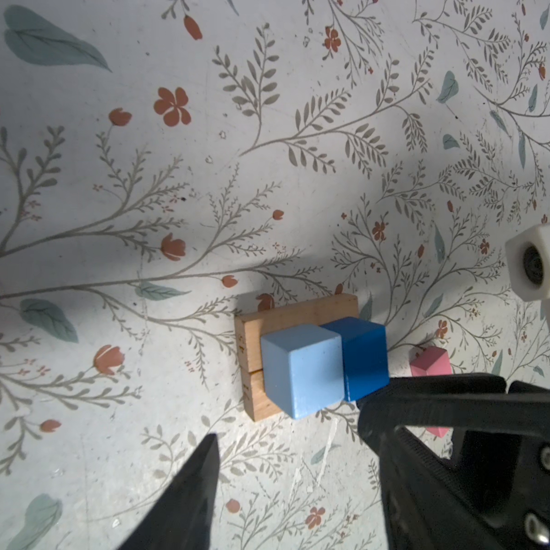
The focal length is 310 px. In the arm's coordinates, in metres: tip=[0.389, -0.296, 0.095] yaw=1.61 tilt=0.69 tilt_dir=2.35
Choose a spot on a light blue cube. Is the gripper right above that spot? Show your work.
Light blue cube: at (302, 356)
Where the gripper would land: (215, 377)
Offset right in the image ≈ 0.025 m
Offset up in the image ≈ 0.016 m
Image right, in the arm's axes = (cos(yaw), sin(yaw)) = (cos(1.61), sin(1.61)) = (-0.039, 0.999)
Image up, in the arm's axes = (-sin(yaw), cos(yaw)) = (-0.999, -0.039)
Move = offset right × image right + offset up × image up = 0.025 × (-0.039, 0.999) + 0.016 × (-0.999, -0.039) = (-0.017, 0.024) m
New position = tip + move = (0.389, -0.296) + (-0.017, 0.024) = (0.372, -0.272) m
Length of the move = √((-0.017)² + 0.024²) = 0.029 m
Lined up (within 0.02 m)? 0.029 ≥ 0.02, so no
